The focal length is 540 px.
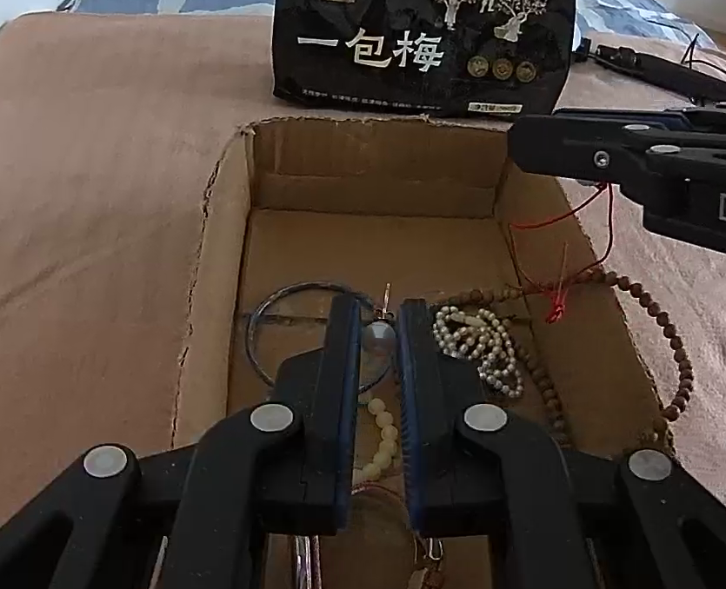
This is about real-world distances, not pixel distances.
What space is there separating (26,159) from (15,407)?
0.645 feet

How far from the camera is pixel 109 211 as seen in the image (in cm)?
30.5

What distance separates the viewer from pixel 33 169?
12.51 inches

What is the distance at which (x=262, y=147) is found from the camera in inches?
11.30

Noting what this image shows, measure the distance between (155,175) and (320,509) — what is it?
30.5 centimetres

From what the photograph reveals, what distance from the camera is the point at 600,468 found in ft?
0.260

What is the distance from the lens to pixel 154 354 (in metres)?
0.252

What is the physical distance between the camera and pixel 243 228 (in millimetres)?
297

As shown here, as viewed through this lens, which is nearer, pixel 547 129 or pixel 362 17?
pixel 547 129

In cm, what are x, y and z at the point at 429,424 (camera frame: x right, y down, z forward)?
(1.1, 2.2, 8.9)

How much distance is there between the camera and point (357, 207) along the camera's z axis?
1.051ft

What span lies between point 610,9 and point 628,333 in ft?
2.378

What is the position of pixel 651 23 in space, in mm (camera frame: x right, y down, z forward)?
(475, -418, 701)

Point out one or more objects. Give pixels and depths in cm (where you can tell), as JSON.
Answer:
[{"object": "cardboard box", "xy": [216, 255], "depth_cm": 23.9}, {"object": "white bead string", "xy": [482, 347]}, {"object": "black snack bag", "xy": [425, 29], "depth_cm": 36.7}, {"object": "thin bangle", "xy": [286, 316]}]

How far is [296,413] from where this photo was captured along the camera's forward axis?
0.296ft

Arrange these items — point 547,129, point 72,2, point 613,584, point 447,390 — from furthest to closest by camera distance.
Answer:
point 72,2 → point 547,129 → point 447,390 → point 613,584

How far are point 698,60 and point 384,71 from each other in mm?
480

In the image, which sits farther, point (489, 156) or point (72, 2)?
point (72, 2)
